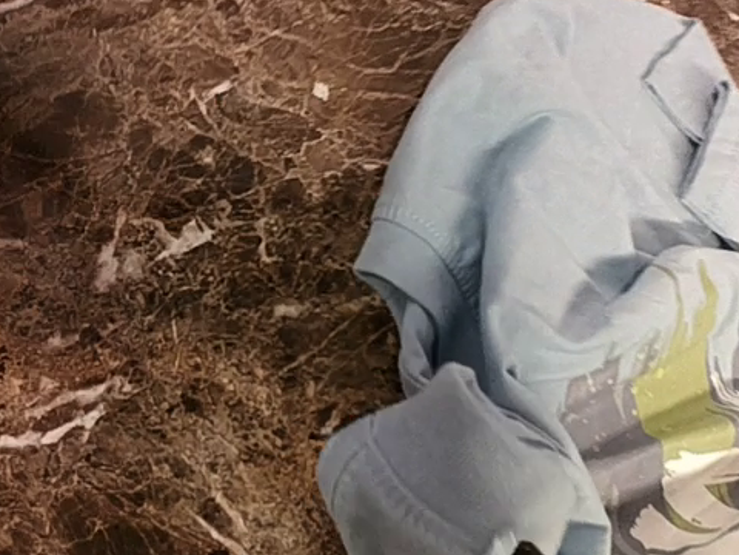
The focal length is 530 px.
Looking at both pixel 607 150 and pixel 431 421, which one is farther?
pixel 607 150

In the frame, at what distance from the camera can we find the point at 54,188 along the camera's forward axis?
0.161m

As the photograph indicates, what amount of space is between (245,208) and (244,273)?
0.022 meters

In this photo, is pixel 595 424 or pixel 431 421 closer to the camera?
pixel 431 421

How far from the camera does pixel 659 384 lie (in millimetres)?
193

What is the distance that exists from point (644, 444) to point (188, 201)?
19.7 cm

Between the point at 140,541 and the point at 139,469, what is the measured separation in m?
0.026

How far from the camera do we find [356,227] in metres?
0.182

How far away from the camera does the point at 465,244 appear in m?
0.170

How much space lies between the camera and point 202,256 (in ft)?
0.557

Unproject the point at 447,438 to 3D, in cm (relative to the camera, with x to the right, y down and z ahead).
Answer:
(2.0, 4.1, 12.9)

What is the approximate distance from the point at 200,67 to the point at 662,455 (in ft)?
0.776

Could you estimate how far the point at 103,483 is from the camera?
0.501 feet

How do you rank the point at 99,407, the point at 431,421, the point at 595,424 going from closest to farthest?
the point at 431,421 < the point at 99,407 < the point at 595,424

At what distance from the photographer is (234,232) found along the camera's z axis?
0.173 m

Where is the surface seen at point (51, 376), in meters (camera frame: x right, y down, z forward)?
(-0.107, 0.033, 0.153)

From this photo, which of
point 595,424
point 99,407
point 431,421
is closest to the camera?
point 431,421

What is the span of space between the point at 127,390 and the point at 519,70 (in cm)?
17.7

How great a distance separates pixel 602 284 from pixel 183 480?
159mm

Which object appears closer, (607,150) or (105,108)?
(105,108)

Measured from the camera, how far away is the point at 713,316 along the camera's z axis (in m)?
0.193

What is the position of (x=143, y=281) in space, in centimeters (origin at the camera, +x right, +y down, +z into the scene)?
(-7.5, 0.1, 16.4)

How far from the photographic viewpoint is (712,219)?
0.672ft
